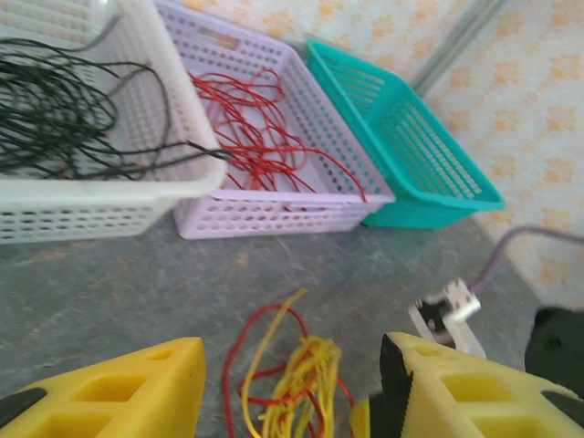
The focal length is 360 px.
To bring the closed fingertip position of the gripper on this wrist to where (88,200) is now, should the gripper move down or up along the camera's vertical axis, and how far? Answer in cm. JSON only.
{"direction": "up", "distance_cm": 4.6}

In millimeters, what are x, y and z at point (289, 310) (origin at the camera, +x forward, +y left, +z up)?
(353, -2, -89)

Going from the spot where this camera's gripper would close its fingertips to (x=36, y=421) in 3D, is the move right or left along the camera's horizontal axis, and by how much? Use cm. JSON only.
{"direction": "left", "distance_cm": 4.1}

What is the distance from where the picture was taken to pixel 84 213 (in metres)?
0.24

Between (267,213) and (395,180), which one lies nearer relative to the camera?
(267,213)

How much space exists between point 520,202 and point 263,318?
62.9 centimetres

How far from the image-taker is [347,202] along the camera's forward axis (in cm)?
37.6

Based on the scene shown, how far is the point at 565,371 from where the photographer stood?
0.16m

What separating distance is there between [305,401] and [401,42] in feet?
2.33

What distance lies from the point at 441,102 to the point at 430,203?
19.78 inches

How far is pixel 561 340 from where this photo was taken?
17.1 centimetres

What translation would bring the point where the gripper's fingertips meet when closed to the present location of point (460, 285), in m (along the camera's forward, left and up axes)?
(0.167, -0.125, -0.013)

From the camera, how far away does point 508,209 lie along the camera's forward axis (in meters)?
0.73

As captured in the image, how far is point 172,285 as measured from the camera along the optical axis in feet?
1.01

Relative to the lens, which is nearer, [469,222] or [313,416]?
[313,416]

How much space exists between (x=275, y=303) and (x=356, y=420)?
12.2 cm

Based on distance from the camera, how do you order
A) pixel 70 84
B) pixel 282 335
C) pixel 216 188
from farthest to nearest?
pixel 70 84
pixel 282 335
pixel 216 188

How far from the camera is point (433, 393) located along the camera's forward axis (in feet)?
0.20

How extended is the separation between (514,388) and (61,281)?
0.959 ft

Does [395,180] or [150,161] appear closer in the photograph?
[150,161]

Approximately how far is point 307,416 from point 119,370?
253 mm

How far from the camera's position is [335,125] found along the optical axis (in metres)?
0.51

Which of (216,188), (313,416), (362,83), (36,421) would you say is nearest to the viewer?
(36,421)

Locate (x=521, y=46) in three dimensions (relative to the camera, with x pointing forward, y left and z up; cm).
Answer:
(69.4, -45.7, 34.0)

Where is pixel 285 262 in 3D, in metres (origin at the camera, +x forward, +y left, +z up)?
(0.392, 0.003, -0.046)

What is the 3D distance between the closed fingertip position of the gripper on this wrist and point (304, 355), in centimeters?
24.0

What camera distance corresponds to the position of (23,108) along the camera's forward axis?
33.1 cm
